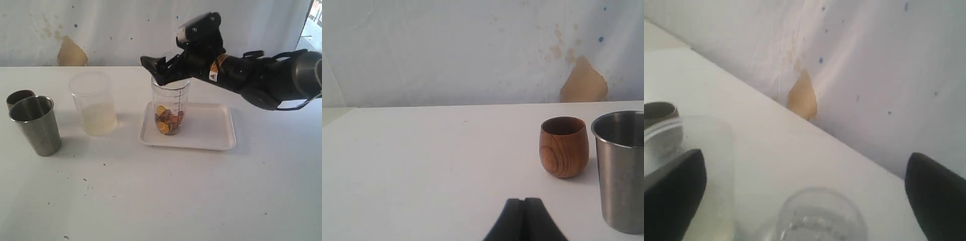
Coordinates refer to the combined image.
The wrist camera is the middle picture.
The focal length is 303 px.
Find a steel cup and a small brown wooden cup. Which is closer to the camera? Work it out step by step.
Steel cup: at (634, 170), depth ~ 29.0 cm
Small brown wooden cup: at (564, 146), depth ~ 40.2 cm
Depths: 29.0 < 40.2
Closer to the camera: steel cup
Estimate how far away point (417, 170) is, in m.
0.50
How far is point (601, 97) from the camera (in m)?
0.74
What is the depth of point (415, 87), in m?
0.79
